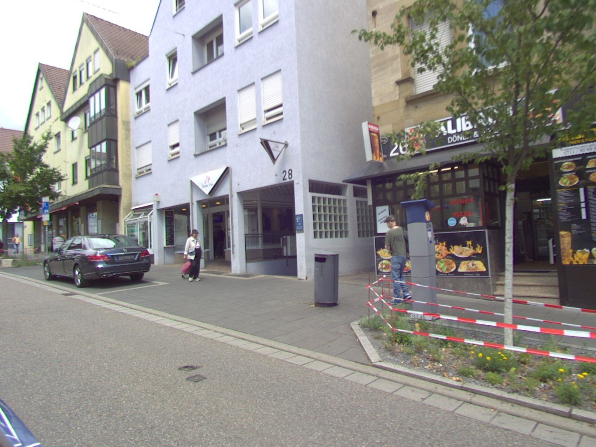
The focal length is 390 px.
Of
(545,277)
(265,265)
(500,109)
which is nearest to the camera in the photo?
(500,109)

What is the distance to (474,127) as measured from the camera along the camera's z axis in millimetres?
4600

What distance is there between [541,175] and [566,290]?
5.51 meters

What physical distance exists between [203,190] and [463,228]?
9539 millimetres

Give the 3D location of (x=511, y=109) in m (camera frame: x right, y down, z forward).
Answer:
(2.29, -1.19, 4.10)

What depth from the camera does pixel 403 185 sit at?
10121mm

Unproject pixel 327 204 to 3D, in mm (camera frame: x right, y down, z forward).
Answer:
(907, -551, 11911)

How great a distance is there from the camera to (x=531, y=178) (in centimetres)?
1146

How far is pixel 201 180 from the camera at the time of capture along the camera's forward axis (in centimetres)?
1445

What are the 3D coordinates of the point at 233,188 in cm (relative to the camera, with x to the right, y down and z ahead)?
(-219, -118, 1337)

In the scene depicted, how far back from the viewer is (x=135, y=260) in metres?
11.5

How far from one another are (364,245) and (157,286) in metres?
6.61

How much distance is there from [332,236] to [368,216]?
2103 millimetres

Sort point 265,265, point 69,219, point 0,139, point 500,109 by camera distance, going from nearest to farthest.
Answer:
point 500,109 → point 265,265 → point 69,219 → point 0,139

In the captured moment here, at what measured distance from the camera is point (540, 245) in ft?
36.5

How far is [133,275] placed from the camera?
1149 cm

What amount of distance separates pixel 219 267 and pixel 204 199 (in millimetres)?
2729

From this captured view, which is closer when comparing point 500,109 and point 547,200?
point 500,109

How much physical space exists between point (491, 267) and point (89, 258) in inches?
395

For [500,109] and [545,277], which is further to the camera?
[545,277]

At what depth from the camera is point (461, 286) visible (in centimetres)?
796

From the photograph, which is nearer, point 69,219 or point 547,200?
point 547,200

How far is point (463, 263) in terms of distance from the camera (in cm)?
793
